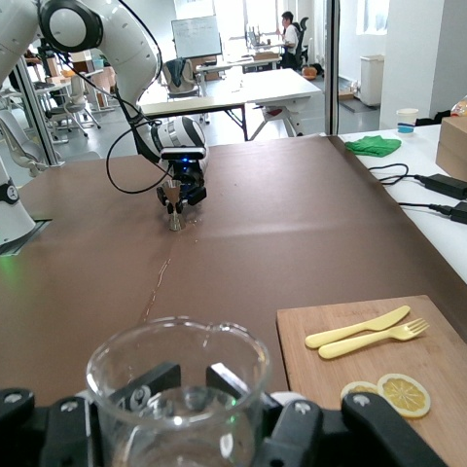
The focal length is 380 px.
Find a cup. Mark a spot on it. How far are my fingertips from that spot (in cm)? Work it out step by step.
Where the fingertips would meet: pixel (197, 372), depth: about 16.4 cm
Cup: pixel (186, 432), depth: about 10.6 cm
Forward = object depth - fingertip depth = 10.6 - 16.4 = -5.8 cm
Right of the fingertips: about 0.1 cm
Down from the fingertips: about -0.4 cm
Distance = sqrt(forward^2 + right^2 + down^2) = sqrt((-5.8)^2 + 0.1^2 + (-0.4)^2) = 5.8 cm
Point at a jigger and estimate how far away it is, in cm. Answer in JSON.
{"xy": [171, 187], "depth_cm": 88.5}
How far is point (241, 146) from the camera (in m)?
1.489
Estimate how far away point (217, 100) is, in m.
2.551
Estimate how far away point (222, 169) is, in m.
1.269
